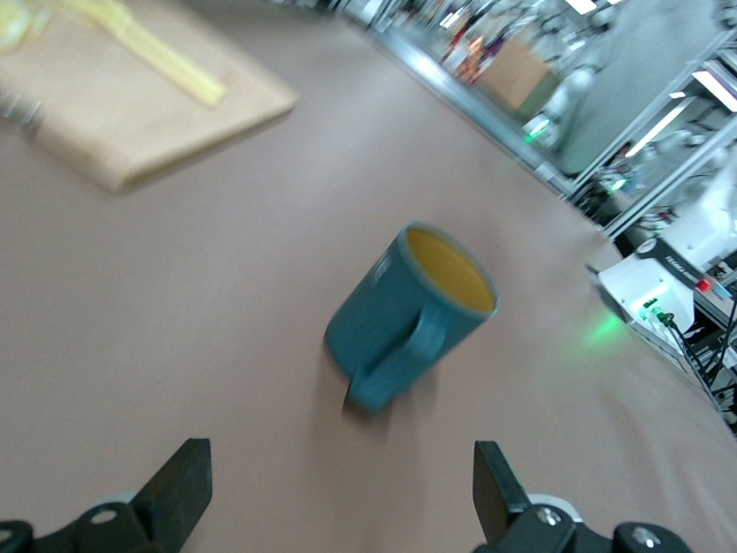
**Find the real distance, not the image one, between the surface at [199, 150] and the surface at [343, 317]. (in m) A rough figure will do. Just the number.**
0.19

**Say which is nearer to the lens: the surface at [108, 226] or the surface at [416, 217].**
surface at [108, 226]

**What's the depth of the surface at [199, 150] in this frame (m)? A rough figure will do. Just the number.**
0.37

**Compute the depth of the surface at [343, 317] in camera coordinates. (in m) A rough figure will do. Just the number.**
0.31

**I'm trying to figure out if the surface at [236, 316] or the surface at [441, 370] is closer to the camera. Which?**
surface at [236, 316]

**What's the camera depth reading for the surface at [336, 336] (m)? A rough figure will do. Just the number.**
0.31

